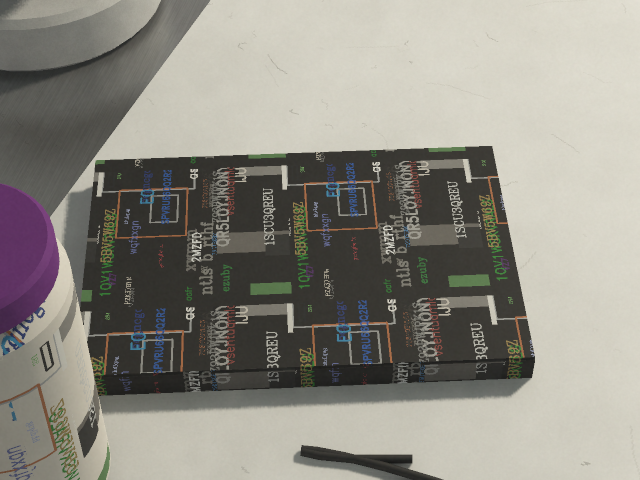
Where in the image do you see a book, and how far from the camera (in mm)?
(301,272), 590 mm

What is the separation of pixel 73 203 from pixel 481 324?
0.211 meters

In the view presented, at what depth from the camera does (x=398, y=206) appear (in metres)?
0.618

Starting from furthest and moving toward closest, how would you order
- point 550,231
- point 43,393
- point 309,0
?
point 309,0, point 550,231, point 43,393

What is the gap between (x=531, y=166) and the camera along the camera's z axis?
0.656 metres

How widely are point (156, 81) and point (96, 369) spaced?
0.205 m

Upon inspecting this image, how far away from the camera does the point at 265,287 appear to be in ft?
1.915

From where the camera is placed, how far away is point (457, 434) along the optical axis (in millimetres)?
545

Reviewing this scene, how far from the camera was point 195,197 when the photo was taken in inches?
24.54

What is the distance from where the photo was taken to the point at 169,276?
58.9cm

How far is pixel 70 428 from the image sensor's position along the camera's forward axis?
1.556ft

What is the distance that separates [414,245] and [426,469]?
0.113 m

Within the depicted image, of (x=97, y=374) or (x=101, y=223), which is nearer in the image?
(x=97, y=374)

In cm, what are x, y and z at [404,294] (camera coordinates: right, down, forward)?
(3.7, 2.4, 58.0)

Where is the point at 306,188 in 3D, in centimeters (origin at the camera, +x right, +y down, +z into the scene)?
(-0.6, -2.5, 62.7)

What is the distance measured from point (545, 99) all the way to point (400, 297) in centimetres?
17.1

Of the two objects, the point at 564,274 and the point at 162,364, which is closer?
the point at 162,364

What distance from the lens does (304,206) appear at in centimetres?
61.9
